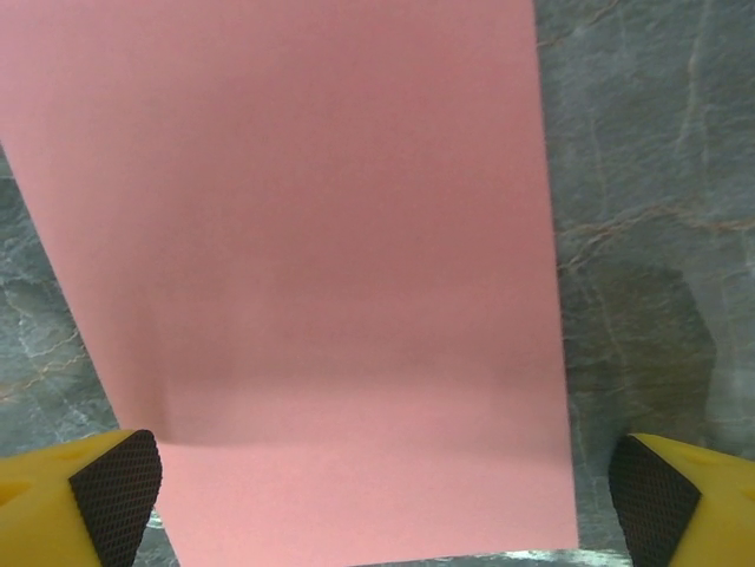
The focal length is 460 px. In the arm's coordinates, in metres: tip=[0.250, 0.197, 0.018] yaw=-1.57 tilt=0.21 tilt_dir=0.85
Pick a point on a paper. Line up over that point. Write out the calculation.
Paper: pixel (320, 272)
Going straight down, the gripper lands at: (387, 438)
Error right in the picture ≈ -0.013 m
Error up in the picture ≈ 0.036 m
Picture right, in the arm's axes = (cos(yaw), sin(yaw)) = (cos(-1.57), sin(-1.57)) = (0.001, -1.000)
Picture up, in the arm's axes = (-sin(yaw), cos(yaw)) = (1.000, 0.001)
Move = error right · picture right + error up · picture up = -0.013 · (0.001, -1.000) + 0.036 · (1.000, 0.001) = (0.036, 0.013) m
New position = tip + move = (0.250, 0.197) + (0.036, 0.013) = (0.286, 0.210) m
Length of the move = √(0.036² + 0.013²) = 0.038 m
Lined up to begin with (within 0.02 m)? 0.038 ≥ 0.02, so no
